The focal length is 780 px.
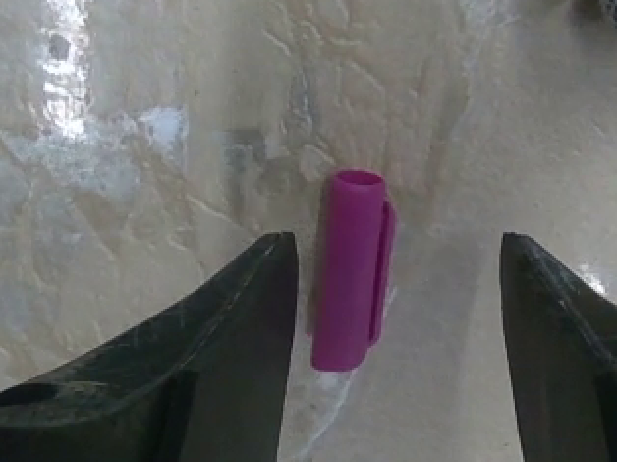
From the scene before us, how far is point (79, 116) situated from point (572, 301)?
0.099 meters

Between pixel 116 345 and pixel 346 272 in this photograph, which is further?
pixel 346 272

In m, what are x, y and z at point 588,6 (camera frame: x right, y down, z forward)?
(0.056, -0.045, 0.146)

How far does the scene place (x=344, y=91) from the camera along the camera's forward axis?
5.99 inches

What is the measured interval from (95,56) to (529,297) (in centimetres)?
9.2

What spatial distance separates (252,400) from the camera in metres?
0.109

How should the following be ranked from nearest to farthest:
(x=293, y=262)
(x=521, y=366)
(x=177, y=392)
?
1. (x=177, y=392)
2. (x=521, y=366)
3. (x=293, y=262)

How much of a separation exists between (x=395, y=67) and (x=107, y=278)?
0.073 m

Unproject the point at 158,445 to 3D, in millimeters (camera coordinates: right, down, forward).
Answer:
(-13, 18, 70)

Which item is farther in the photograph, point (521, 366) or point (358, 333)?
point (358, 333)

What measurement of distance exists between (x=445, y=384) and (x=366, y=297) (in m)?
0.035

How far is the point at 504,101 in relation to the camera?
0.505ft

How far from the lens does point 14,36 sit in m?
0.147

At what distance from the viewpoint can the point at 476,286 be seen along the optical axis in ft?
0.559

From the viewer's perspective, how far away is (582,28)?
0.486 ft

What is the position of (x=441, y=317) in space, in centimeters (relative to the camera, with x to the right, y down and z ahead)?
(3.0, 1.9, 17.3)

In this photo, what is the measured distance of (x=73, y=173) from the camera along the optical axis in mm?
157

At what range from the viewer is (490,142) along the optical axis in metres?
0.157

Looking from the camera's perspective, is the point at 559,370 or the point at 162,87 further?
the point at 162,87

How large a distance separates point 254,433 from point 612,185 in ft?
0.317

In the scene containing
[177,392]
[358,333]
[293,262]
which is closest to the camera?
[177,392]

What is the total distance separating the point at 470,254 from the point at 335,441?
0.055 m

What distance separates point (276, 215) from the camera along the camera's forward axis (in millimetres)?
162
